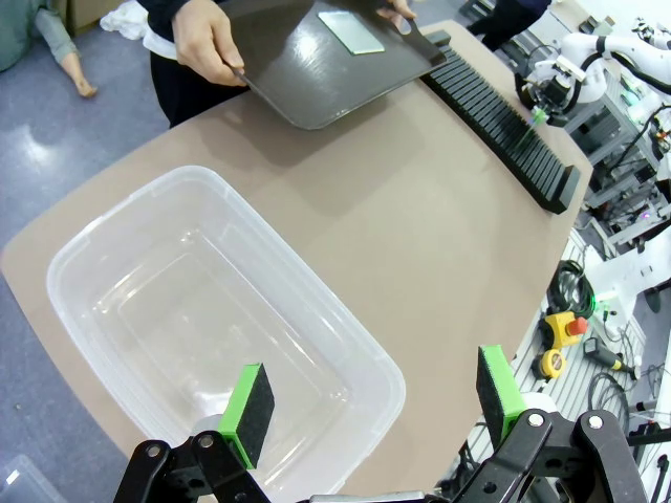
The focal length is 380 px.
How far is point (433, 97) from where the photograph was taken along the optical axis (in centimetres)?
72.4

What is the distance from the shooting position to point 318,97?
49.8 cm

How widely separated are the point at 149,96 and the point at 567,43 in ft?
5.572

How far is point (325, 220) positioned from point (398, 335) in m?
0.185

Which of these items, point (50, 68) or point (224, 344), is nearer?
point (224, 344)

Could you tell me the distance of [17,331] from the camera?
103.0 cm

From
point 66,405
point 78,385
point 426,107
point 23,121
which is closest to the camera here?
point 78,385

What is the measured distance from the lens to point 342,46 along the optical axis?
22.13 inches

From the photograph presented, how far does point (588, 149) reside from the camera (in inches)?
91.52

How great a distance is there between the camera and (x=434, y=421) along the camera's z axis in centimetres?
46.5

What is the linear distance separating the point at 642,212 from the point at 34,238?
3355mm

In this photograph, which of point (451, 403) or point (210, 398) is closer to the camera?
point (210, 398)

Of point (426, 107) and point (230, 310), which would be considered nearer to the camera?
point (230, 310)

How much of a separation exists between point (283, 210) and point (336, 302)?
18.7 centimetres

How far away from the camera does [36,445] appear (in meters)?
0.913

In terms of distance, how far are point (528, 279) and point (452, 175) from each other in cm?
23.5

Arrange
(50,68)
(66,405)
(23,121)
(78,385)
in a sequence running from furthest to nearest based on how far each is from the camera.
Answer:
(50,68), (23,121), (66,405), (78,385)

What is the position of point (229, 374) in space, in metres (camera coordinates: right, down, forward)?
(-0.118, 0.131, 0.399)

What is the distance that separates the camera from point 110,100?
147.7cm

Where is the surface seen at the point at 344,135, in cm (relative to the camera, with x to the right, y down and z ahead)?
(1.5, -19.5, 59.0)

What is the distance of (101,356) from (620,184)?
2997 mm

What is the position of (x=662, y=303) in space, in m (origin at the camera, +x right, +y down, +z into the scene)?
(2.960, 0.419, 2.510)

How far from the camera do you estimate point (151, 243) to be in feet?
1.342
